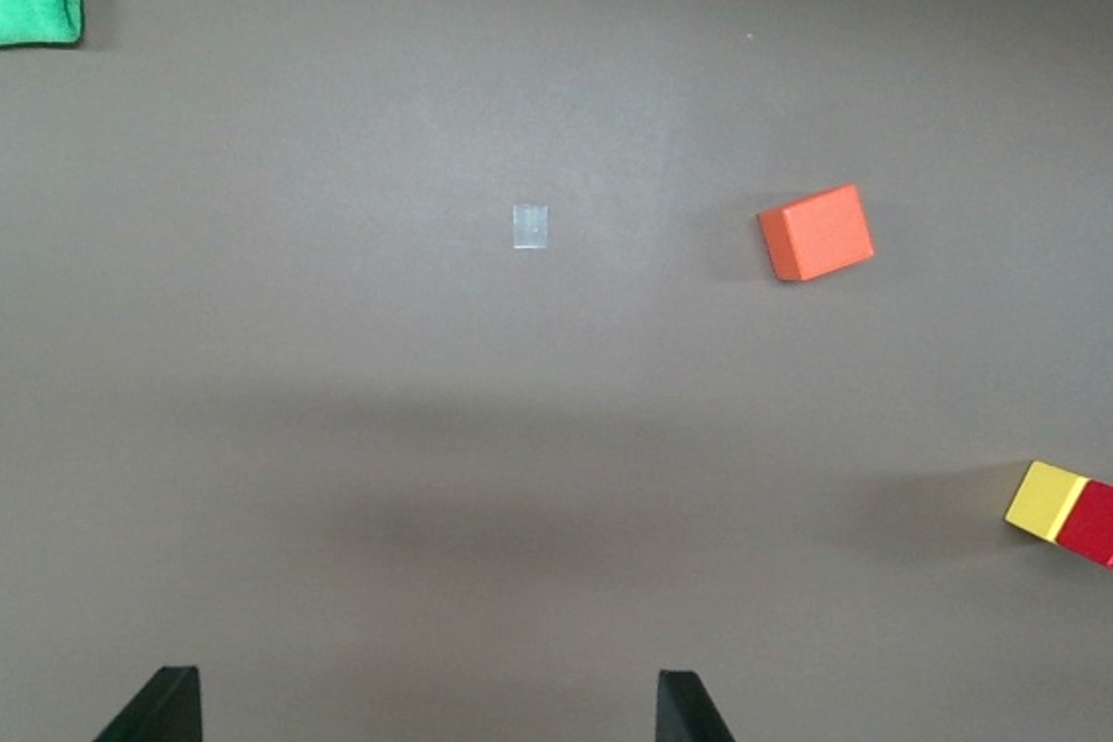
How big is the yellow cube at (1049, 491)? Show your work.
True span ~ 4.7 cm
Edge pixels: (1030, 531), (1060, 470)
Apparent span = sqrt((1060 - 1030)**2 + (531 - 470)**2) = 68 px
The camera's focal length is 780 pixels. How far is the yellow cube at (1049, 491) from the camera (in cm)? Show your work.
Depth = focal length * true span / apparent span = 780 * 4.7 / 68 = 53.9 cm
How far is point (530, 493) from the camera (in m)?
0.568
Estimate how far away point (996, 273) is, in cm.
53.7
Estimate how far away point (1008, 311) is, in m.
0.540
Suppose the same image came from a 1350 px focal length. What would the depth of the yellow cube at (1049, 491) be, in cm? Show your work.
Depth = focal length * true span / apparent span = 1350 * 4.7 / 68 = 93.3 cm
